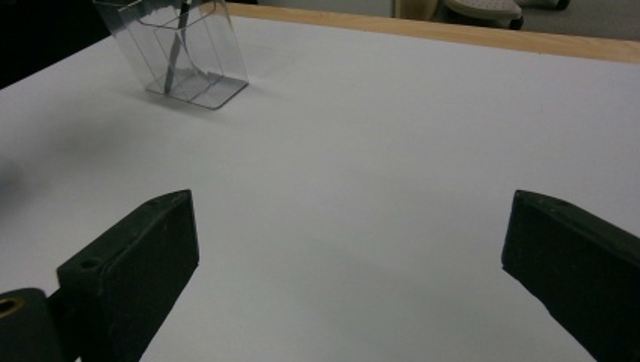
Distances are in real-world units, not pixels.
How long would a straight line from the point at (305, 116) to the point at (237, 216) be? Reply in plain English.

Around 12.4 cm, point to point.

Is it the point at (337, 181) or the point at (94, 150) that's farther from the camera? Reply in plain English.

It would be the point at (94, 150).

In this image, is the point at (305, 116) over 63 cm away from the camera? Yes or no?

no

